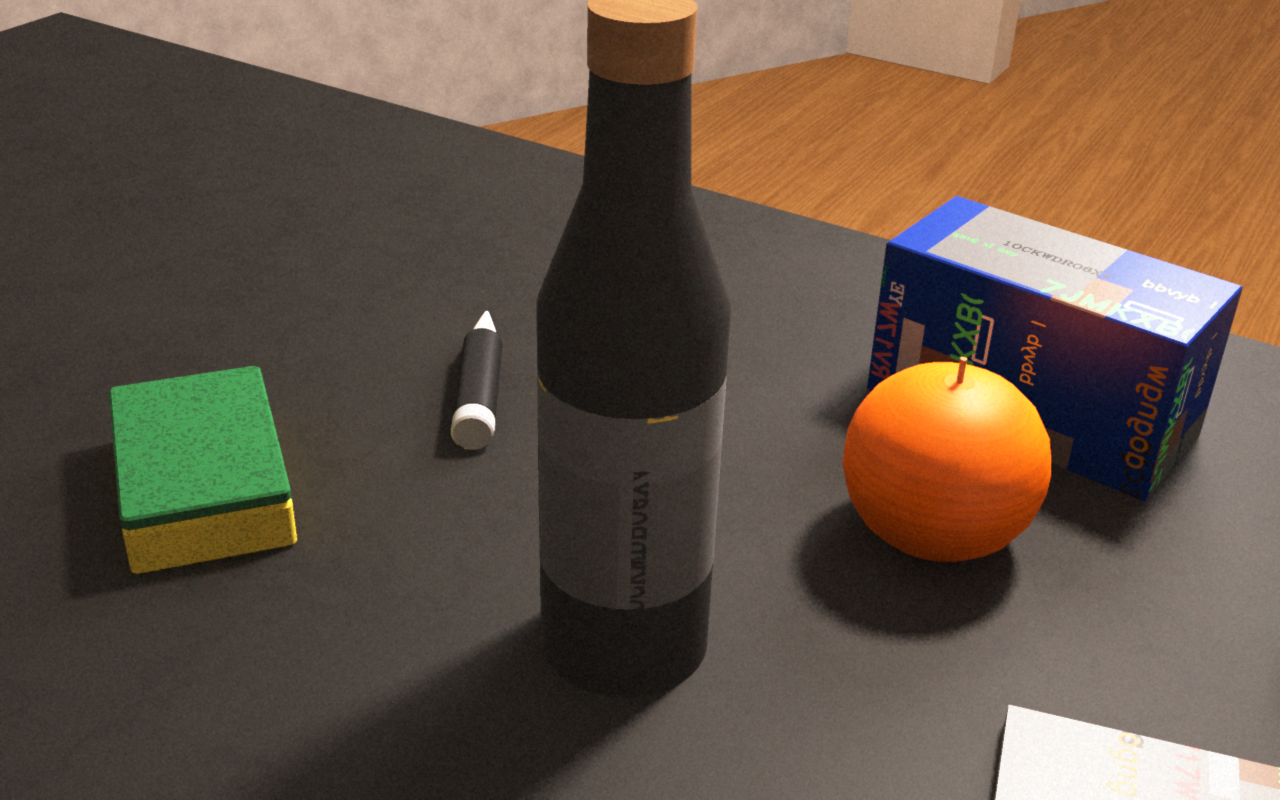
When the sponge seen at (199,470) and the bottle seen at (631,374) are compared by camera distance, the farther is the sponge.
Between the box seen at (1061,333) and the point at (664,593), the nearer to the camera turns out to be the point at (664,593).
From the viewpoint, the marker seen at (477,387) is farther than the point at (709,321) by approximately 19.6 centimetres.
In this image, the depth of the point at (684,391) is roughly 43.1 centimetres.
